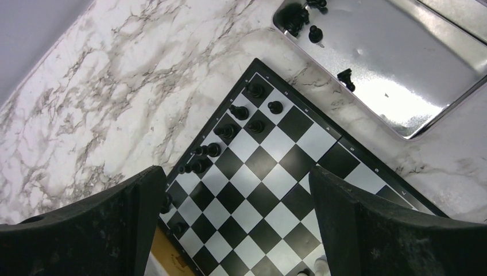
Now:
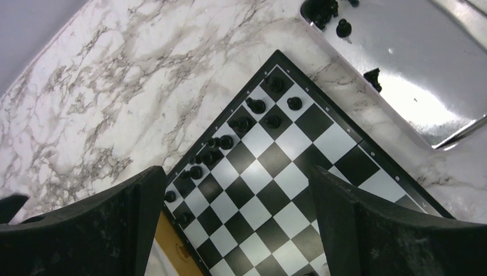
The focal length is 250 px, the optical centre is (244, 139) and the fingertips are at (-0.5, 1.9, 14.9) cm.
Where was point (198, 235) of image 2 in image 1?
[193, 244]
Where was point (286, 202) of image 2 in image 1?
[276, 202]
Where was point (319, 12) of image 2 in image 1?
[291, 20]
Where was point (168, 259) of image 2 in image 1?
[165, 271]
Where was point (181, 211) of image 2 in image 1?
[175, 221]
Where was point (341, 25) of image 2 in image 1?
[313, 31]
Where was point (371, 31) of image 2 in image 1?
[341, 34]
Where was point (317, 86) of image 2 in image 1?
[295, 89]
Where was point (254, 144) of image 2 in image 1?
[241, 149]
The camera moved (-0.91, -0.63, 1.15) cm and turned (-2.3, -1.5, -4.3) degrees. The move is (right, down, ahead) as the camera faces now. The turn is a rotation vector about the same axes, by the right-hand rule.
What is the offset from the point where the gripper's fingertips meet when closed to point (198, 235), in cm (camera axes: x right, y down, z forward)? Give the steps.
Match in image 1: (193, 244)
Lens distortion: small
Corrected for the turn = (193, 244) rotated by (2.3, 1.5, 4.3) degrees = (193, 228)
Shift in y = 228 - 235 = -7 px, too small to triangulate
Depth by eye ~ 34.7 cm
Right of the camera = (x - centre x) * depth / focal length = (198 - 244) * 34.7 / 250 = -6.4 cm
Down from the camera = (y - centre y) * depth / focal length = (235 - 139) * 34.7 / 250 = 13.3 cm
Offset = (right, down, depth) - fingertips = (-6.4, 13.3, 34.7) - (-0.5, 1.9, 14.9) = (-5.9, 11.4, 19.8) cm
Between the fingers? no
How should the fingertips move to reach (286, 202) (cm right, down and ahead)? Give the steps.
Match in image 1: (276, 202)
Lens distortion: small
Corrected for the turn = (276, 202) rotated by (2.3, 1.5, 4.3) degrees = (278, 194)
Shift in x = 278 - 286 = -8 px, too small to triangulate
Depth by eye ~ 29.0 cm
Right of the camera = (x - centre x) * depth / focal length = (286 - 244) * 29.0 / 250 = 4.9 cm
Down from the camera = (y - centre y) * depth / focal length = (202 - 139) * 29.0 / 250 = 7.3 cm
Offset = (right, down, depth) - fingertips = (4.9, 7.3, 29.0) - (-0.5, 1.9, 14.9) = (5.4, 5.4, 14.1) cm
Between the fingers? no
